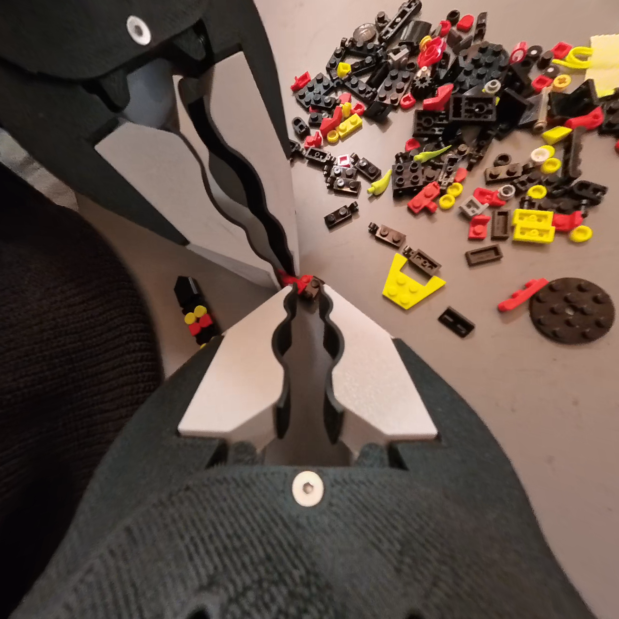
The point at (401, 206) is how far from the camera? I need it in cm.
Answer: Roughly 15.8 centimetres.
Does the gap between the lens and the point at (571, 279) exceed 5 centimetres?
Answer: Yes.
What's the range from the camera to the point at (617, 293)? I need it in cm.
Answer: Roughly 12.4 centimetres.
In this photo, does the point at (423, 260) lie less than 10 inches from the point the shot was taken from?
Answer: Yes.
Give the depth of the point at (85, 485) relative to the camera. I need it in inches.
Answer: Roughly 5.9 inches.
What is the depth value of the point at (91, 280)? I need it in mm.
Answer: Roughly 176 millimetres.
